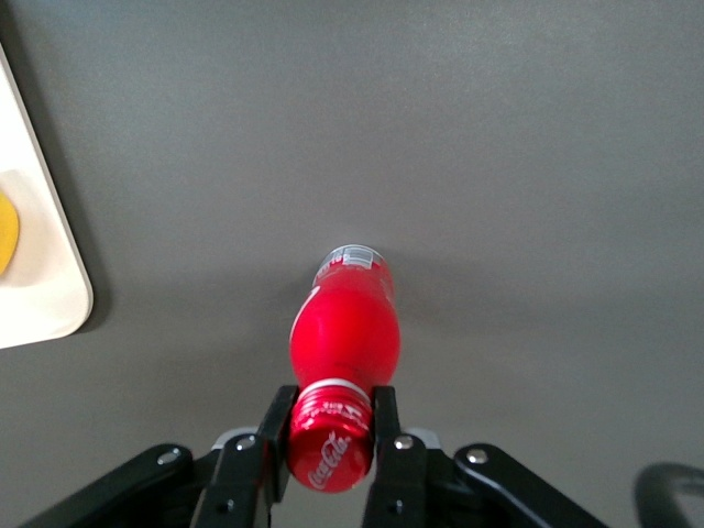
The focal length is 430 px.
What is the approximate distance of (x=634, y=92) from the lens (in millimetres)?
269

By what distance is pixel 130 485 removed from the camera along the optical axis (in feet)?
0.305

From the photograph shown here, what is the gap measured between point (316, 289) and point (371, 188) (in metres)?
0.113

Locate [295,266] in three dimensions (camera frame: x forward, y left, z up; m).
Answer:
(0.300, 0.043, -0.001)

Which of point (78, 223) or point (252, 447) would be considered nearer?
point (252, 447)

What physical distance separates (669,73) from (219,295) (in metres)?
0.332

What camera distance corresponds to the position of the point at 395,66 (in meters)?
0.269

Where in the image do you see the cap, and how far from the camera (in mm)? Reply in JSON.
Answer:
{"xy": [328, 444], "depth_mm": 119}

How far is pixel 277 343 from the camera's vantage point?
31.4cm

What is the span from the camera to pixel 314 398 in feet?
0.419

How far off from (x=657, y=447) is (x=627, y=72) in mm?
279

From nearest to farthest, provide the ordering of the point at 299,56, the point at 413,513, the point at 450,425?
the point at 413,513
the point at 299,56
the point at 450,425

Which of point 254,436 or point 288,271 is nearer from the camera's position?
point 254,436

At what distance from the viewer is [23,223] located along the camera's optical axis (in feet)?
0.965

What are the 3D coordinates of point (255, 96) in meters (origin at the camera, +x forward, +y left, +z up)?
(0.274, 0.066, 0.109)

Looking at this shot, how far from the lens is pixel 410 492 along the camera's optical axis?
8.2cm

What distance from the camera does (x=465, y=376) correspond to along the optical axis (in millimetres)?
317

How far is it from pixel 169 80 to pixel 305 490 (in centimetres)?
32.1
